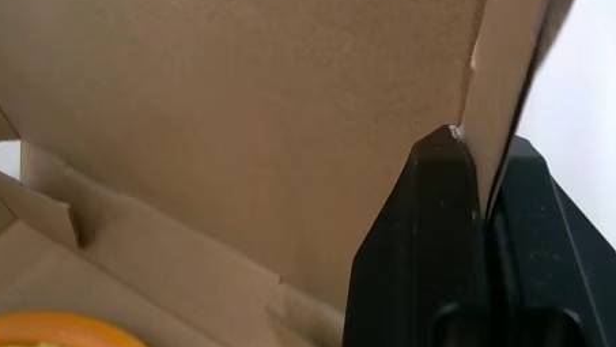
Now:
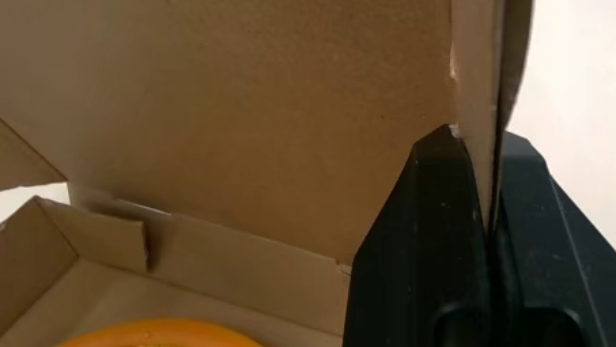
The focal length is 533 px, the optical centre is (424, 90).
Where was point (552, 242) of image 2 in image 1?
on the gripper
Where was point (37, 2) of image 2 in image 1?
out of view
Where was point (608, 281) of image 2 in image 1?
on the gripper
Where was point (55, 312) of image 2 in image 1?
out of view
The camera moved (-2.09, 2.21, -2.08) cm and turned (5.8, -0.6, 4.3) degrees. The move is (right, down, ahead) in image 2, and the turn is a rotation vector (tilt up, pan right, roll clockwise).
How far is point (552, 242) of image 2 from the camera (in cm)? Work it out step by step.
Match in image 1: it moves with the camera, so can't triangulate
Depth ~ 6.4 cm
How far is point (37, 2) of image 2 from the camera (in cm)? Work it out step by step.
Match in image 1: out of view, so can't triangulate
Depth ~ 14.1 cm
